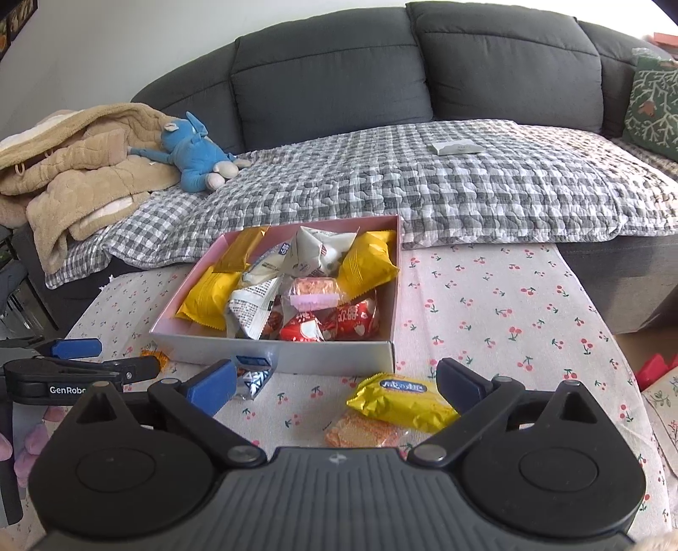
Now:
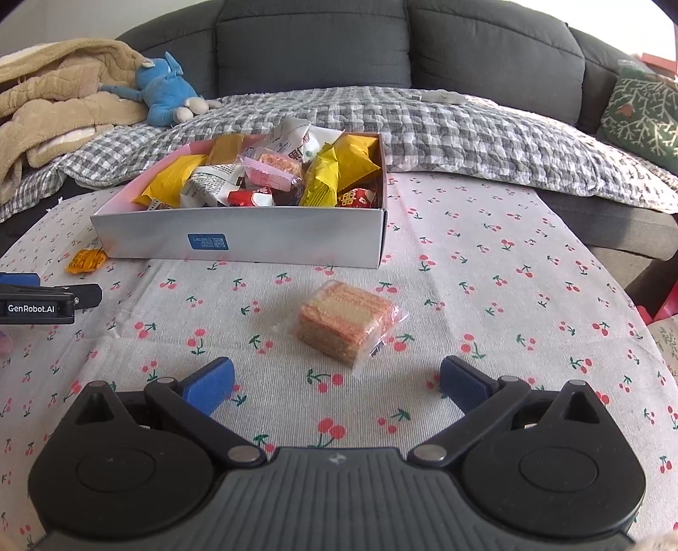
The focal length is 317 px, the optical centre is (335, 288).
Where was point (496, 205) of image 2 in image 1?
[512, 279]
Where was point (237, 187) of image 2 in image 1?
[270, 311]
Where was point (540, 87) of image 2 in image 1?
[560, 97]
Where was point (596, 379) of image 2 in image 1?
hidden
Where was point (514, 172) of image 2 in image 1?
[532, 231]
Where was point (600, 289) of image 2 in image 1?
[600, 370]
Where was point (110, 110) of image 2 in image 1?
[143, 179]
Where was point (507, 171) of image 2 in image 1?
[525, 231]
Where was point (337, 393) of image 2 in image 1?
hidden
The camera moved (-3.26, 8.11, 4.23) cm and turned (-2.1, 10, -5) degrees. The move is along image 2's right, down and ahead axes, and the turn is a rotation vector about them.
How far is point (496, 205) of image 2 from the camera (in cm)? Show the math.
Match in image 1: (512, 279)
Lens distortion: too large to triangulate
Depth ≈ 30.0 cm
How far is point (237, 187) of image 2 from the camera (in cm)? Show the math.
Match in image 1: (270, 311)
Lens distortion: too large to triangulate
Depth ≈ 22.8 cm
